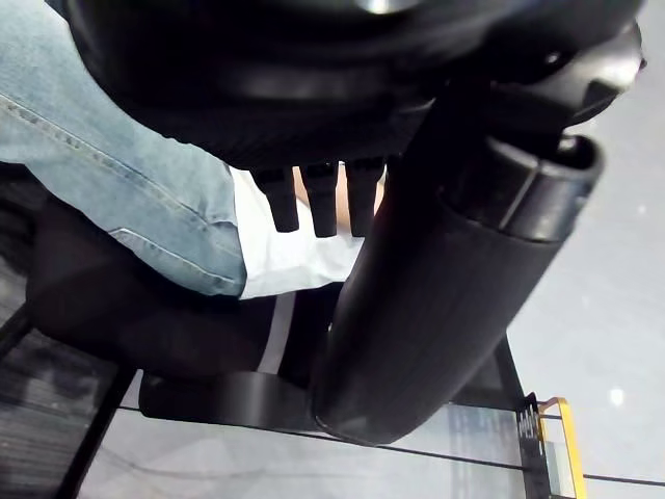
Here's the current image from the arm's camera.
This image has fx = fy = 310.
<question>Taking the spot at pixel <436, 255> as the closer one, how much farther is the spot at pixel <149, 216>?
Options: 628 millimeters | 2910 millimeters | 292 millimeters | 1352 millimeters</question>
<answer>292 millimeters</answer>
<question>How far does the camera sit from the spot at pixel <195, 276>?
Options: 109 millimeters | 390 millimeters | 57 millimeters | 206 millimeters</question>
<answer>390 millimeters</answer>
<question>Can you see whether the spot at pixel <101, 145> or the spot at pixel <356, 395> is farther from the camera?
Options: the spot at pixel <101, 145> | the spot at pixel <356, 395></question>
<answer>the spot at pixel <101, 145></answer>
